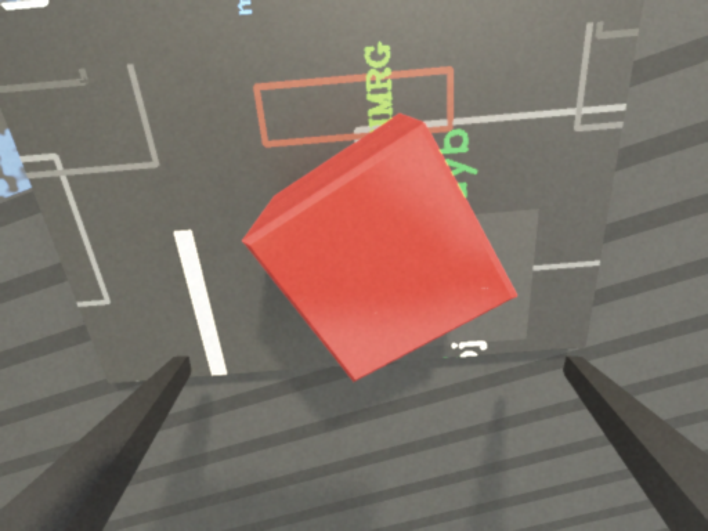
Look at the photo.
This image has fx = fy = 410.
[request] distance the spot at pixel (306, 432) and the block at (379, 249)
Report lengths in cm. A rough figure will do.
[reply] Roughly 12 centimetres in a straight line.
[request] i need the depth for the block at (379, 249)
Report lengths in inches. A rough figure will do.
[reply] Depth: 3 inches.
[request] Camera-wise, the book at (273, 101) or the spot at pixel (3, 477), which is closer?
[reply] the book at (273, 101)
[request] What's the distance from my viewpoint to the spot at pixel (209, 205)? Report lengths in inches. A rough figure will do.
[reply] The depth is 5 inches.
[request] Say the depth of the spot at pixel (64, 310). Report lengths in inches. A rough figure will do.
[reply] Around 6 inches.
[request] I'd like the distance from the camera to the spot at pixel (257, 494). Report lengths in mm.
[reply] I'd estimate 183 millimetres.
